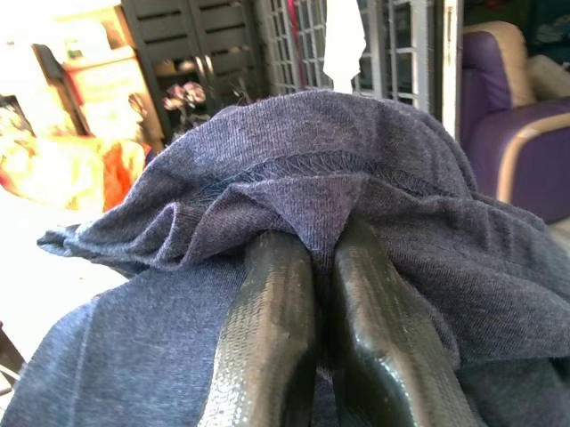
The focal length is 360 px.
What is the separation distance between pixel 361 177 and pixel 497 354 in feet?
0.172

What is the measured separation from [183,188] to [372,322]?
66 mm

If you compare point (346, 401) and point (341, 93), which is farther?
point (341, 93)

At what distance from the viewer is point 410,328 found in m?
0.058

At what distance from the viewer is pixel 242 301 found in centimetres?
6.4

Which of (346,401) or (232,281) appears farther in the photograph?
(232,281)

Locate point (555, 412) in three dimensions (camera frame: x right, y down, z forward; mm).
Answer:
(66, 50, 89)

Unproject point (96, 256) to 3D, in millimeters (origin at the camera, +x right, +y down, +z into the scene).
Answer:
(-59, 15, 112)

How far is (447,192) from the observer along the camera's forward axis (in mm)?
107

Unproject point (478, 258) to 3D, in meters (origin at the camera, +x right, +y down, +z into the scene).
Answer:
(0.054, 0.014, 0.100)

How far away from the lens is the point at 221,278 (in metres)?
0.095

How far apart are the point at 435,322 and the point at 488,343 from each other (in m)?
0.013

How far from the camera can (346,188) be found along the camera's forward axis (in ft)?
0.256

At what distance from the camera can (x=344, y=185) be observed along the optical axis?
0.254 ft

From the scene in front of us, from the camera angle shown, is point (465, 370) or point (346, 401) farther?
point (465, 370)

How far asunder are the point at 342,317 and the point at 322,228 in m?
0.018

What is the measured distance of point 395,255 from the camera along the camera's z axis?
0.297 feet

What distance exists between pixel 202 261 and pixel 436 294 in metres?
0.060

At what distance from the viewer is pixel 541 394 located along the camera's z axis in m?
0.088

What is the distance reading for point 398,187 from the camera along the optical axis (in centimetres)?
10.1

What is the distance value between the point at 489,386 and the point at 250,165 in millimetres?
80
